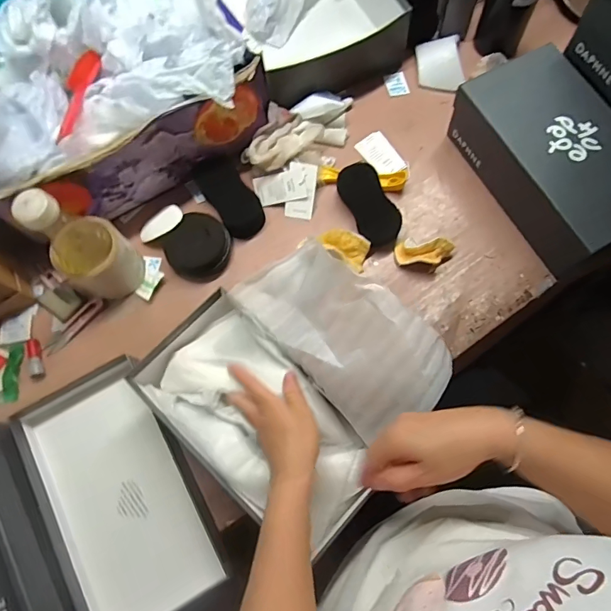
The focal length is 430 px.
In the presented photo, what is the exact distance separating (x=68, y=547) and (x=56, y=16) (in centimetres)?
69.7

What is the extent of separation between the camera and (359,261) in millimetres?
623

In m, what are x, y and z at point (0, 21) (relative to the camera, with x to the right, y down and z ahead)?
(-0.388, -0.362, 0.586)

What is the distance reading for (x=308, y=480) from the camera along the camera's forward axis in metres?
0.427

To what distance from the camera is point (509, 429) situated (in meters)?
0.345

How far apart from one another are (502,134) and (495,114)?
0.092 feet

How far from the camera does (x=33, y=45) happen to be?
56.6 centimetres

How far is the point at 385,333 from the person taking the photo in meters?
0.437

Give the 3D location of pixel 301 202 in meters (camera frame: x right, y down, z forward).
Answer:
(-0.004, -0.154, 0.649)

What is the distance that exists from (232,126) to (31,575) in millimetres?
600

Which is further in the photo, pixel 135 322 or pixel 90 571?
pixel 135 322

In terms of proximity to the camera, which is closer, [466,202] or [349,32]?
[466,202]

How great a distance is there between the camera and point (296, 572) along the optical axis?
0.377 metres

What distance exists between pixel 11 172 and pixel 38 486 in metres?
0.376

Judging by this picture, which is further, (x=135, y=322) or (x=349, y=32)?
(x=349, y=32)

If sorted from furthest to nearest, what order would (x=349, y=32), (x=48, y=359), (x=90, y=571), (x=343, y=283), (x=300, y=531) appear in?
(x=349, y=32) > (x=48, y=359) > (x=90, y=571) > (x=343, y=283) > (x=300, y=531)

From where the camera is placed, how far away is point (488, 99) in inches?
22.37

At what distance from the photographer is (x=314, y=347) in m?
0.487

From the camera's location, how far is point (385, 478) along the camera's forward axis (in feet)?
1.269

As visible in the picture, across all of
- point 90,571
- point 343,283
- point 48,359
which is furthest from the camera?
point 48,359

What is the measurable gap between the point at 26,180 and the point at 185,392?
0.328m

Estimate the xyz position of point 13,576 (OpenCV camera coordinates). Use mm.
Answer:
(-295, 276, 446)

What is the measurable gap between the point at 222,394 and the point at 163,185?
344 millimetres
